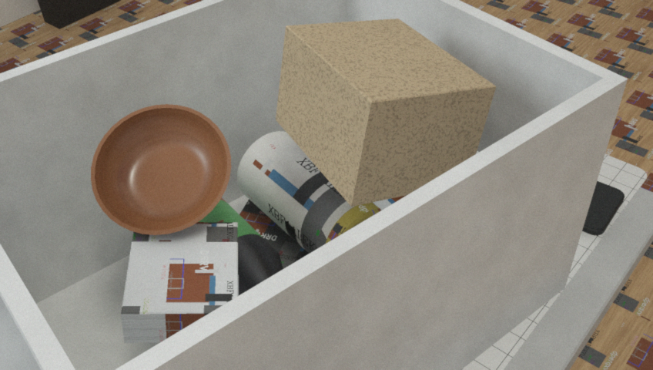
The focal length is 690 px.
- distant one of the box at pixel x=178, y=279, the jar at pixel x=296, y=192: The jar.
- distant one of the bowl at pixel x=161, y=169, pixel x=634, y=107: Pixel x=634, y=107.
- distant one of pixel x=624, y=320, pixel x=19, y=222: Pixel x=624, y=320.
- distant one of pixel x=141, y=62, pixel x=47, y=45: Pixel x=47, y=45.
